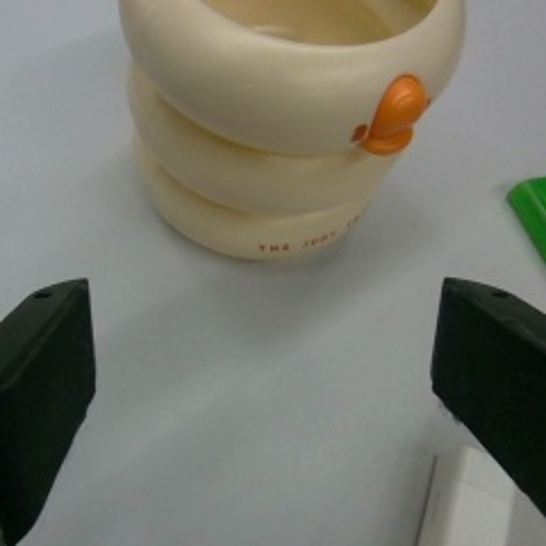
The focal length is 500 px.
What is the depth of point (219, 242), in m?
0.188
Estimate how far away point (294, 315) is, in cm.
19.6
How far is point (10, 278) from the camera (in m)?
0.190
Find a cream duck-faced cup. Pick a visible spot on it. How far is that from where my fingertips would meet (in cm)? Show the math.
Where the fingertips would meet: pixel (267, 306), depth ≈ 11.4 cm
Cream duck-faced cup: pixel (283, 87), depth ≈ 12.2 cm
Forward = object depth − fingertip depth = 12.2 − 11.4 = 0.8 cm
Right of the fingertips ≈ 0.5 cm
Down from the fingertips ≈ -5.4 cm
Straight-line distance = √(forward² + right² + down²) = √(0.8² + 0.5² + (-5.4)²) = 5.5 cm
